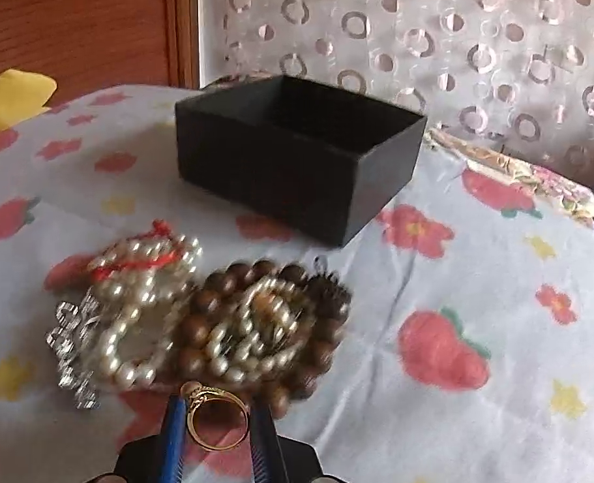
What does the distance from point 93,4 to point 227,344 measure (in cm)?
111.3

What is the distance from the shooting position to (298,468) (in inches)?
3.17

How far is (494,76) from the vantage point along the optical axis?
66.20 inches

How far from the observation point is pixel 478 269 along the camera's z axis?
230 mm

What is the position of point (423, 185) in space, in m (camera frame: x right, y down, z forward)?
(0.102, -0.047, 0.310)

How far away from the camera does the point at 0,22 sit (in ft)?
2.03

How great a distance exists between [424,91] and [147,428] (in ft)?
6.78

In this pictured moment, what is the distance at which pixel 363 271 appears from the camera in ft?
0.70

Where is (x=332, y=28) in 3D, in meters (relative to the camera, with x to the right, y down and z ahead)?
(0.227, -1.102, 1.873)

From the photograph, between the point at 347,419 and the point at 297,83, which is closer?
the point at 347,419

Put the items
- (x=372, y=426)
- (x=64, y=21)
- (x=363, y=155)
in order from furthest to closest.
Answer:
(x=64, y=21) → (x=363, y=155) → (x=372, y=426)

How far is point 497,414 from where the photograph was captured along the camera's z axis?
14.9 centimetres

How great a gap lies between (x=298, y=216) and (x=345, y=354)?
8.9 cm

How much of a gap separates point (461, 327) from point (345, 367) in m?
0.07

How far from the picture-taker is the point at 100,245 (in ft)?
0.67

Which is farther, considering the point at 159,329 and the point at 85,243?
the point at 85,243

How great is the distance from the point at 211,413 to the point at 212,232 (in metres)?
0.12

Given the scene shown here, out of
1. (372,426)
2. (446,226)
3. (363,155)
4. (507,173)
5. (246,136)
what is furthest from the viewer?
(507,173)

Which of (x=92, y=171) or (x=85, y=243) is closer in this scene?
(x=85, y=243)

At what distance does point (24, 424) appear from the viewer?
11.4 cm

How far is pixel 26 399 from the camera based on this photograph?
123 millimetres

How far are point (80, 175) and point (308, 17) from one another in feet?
6.51

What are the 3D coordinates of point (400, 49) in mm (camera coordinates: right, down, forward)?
(548, -960, 1807)
